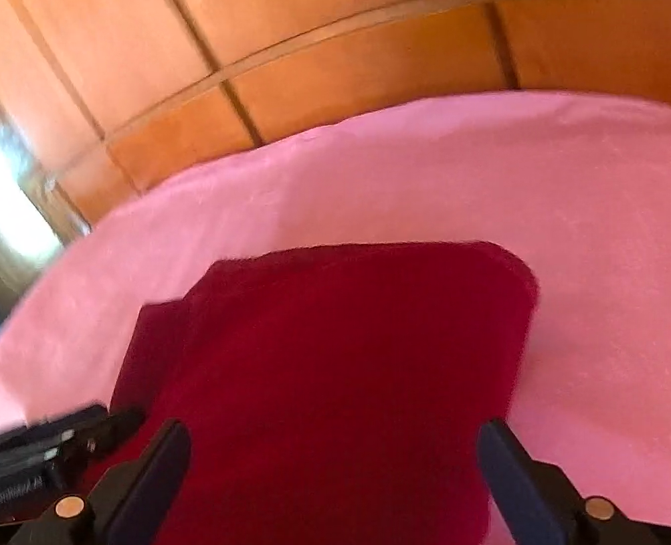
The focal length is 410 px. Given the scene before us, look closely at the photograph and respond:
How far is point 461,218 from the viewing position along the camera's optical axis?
0.999ft

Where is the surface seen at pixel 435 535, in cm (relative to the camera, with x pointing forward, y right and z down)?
(12.7, 3.8, 9.6)

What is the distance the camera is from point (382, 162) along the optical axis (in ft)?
1.358

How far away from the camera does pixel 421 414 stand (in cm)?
16.0

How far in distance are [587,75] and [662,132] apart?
112 mm

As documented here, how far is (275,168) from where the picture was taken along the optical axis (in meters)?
0.514

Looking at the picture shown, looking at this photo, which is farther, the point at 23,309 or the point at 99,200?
the point at 99,200

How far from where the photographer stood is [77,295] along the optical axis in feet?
1.741

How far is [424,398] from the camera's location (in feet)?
0.540

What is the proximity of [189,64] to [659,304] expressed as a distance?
64.9 cm

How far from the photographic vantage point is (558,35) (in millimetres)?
332

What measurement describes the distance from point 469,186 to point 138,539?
329mm

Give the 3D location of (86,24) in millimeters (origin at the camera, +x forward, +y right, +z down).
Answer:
(539, -435, -459)

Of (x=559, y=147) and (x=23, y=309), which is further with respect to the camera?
(x=23, y=309)

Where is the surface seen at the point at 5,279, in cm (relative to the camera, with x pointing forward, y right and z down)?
(227.0, -236.2, -1.6)

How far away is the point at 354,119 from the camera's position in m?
0.504

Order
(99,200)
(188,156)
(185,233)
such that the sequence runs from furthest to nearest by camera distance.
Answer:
(99,200), (188,156), (185,233)

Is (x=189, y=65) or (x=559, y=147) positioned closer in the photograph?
(x=559, y=147)

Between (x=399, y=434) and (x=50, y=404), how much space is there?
1.354 feet

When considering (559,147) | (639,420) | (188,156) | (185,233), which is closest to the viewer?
(639,420)

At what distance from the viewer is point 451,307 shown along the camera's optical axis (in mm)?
193

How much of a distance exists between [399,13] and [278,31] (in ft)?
0.532

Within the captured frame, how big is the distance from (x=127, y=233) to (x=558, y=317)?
0.622 m
